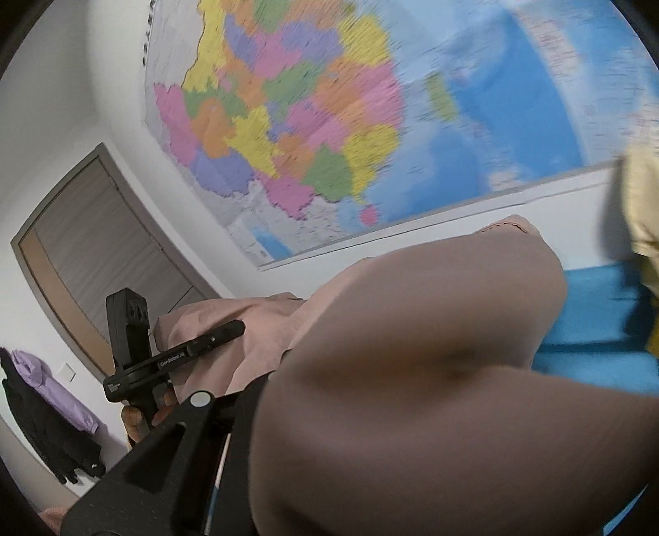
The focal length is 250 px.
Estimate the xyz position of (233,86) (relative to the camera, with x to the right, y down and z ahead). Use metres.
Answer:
(-0.142, -0.260, 0.280)

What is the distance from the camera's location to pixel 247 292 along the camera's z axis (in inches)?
42.40

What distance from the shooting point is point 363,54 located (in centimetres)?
17.2

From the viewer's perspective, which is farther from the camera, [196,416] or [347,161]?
[347,161]

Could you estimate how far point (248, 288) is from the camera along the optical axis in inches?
39.76

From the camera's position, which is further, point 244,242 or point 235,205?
point 244,242

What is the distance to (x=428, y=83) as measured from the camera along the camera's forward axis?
0.535 feet

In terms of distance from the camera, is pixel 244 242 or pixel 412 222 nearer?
pixel 412 222

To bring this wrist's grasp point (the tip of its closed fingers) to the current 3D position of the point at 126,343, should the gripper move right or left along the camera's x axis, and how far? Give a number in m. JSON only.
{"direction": "left", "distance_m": 0.199}

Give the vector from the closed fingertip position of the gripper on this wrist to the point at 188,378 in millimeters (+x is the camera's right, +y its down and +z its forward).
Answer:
(-143, 74, 77)

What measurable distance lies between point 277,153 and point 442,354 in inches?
13.68

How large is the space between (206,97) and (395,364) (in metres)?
0.468

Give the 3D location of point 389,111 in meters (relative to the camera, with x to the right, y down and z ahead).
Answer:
(0.054, -0.148, 0.206)

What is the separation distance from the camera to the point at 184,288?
1.229m

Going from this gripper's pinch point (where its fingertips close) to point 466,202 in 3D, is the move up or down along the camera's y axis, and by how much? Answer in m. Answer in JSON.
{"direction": "up", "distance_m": 0.101}

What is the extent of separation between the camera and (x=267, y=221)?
506 mm

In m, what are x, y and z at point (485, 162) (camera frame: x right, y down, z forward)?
(0.139, -0.094, 0.185)

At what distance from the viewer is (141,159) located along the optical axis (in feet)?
2.637

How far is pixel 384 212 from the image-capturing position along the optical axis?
1.011ft

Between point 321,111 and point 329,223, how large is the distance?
179mm

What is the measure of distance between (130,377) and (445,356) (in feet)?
0.800

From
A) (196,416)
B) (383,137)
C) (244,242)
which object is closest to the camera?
(196,416)

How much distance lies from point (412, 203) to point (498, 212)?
0.324 feet

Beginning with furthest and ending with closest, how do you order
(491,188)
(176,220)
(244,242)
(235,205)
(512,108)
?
(176,220) → (244,242) → (235,205) → (491,188) → (512,108)

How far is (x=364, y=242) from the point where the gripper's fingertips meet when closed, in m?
0.258

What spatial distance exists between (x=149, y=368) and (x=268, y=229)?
0.391m

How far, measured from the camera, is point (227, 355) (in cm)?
23.0
